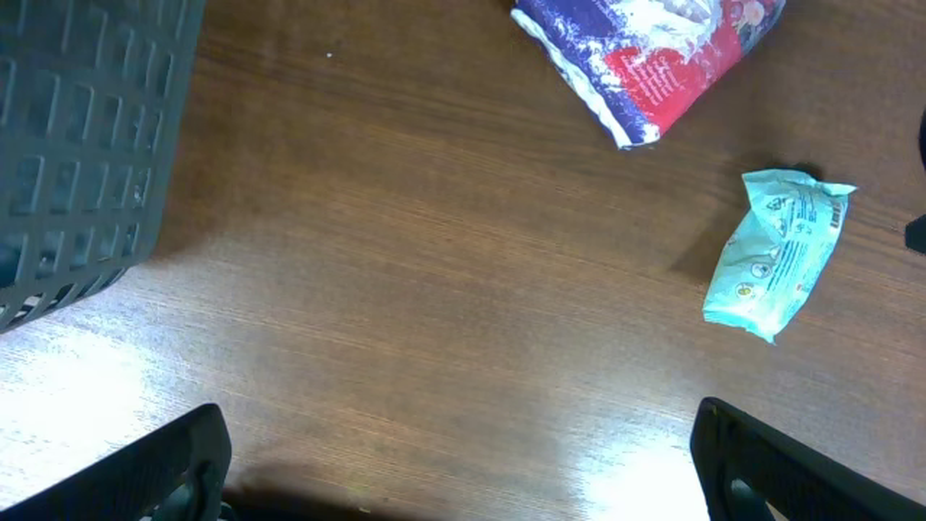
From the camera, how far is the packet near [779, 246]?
Roughly 33 cm.

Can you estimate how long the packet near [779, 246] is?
Somewhere around 12 cm.

